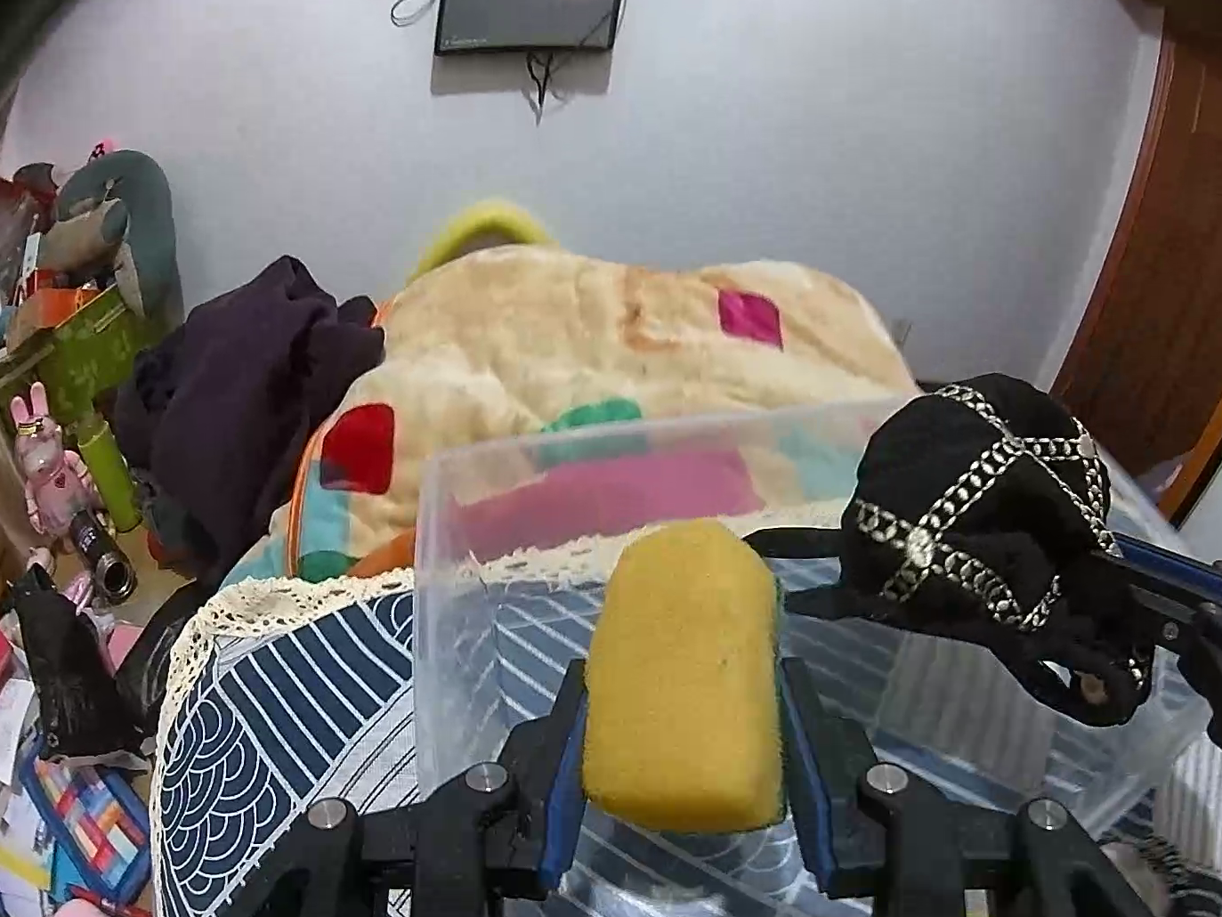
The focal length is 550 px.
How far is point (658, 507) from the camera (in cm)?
19.8
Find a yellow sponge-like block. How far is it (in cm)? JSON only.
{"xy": [681, 675], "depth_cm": 9.5}
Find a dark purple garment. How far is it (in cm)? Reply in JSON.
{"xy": [286, 333], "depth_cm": 39.2}
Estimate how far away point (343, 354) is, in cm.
45.1
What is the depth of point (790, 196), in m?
1.260
